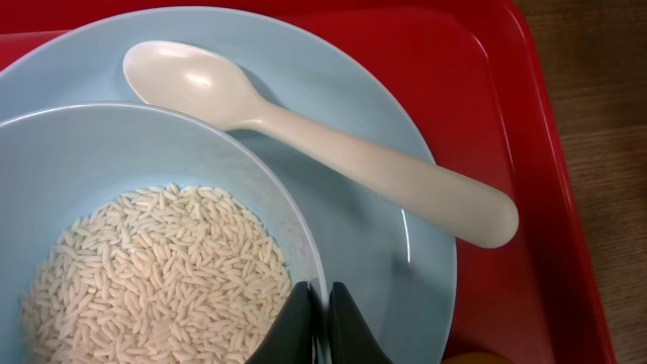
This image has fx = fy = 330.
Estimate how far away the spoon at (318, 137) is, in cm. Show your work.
Physical span ≈ 15.5 cm
Endpoints: (126, 54), (516, 223)
Apparent span = √((516 - 126)² + (223 - 54)²) = 425 px
Distance = focal length × physical span / apparent span = 330 × 15.5 / 425 = 12.0 cm
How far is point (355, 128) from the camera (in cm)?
13.1
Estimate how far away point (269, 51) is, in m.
0.13
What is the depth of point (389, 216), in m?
0.14
